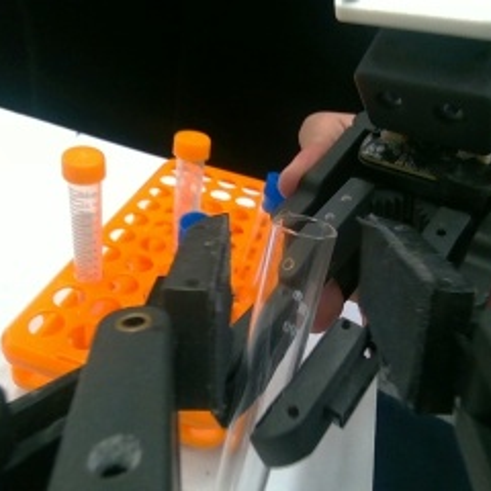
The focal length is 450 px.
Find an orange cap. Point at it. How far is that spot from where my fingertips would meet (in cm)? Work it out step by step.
Where the fingertips would meet: at (290, 253), depth ≈ 11.2 cm
Orange cap: at (84, 168), depth ≈ 21.5 cm
Forward = object depth - fingertip depth = 21.5 - 11.2 = 10.3 cm
Right of the fingertips ≈ -9.1 cm
Down from the fingertips ≈ -3.9 cm
Straight-line distance = √(forward² + right² + down²) = √(10.3² + (-9.1)² + (-3.9)²) = 14.3 cm
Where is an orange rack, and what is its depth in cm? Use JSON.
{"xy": [48, 334], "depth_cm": 23.7}
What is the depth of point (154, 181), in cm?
37.3
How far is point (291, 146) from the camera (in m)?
1.070
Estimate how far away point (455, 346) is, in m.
0.075
